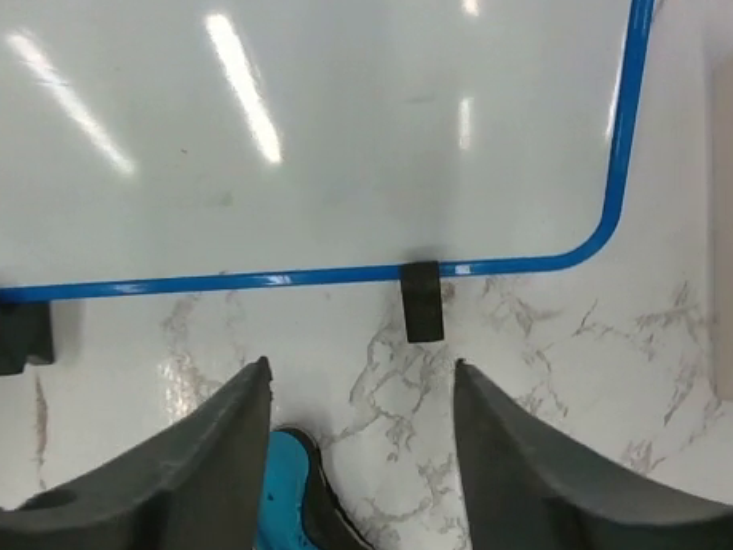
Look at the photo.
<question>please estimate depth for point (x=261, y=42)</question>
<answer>around 25.3 cm</answer>
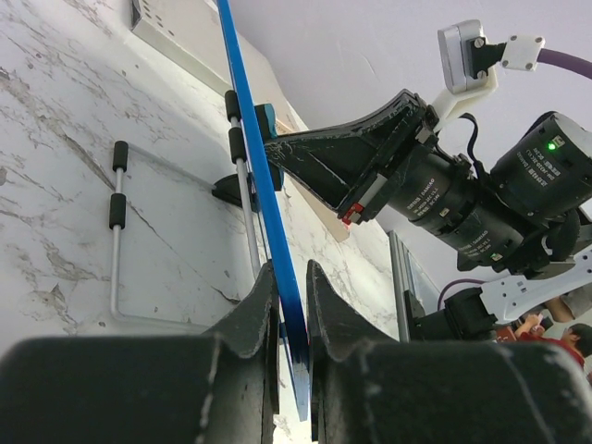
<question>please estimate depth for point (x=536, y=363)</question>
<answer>around 3.3 cm</answer>
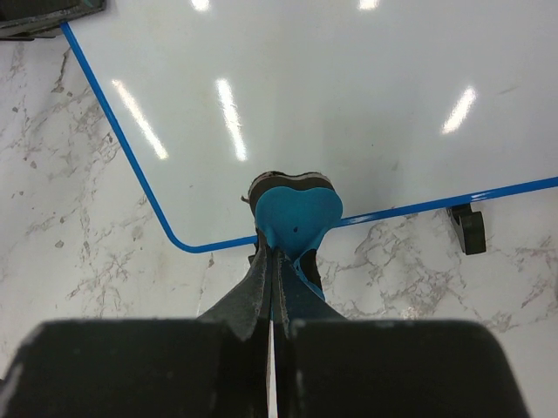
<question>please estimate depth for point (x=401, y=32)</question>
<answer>around 19.0 cm</answer>
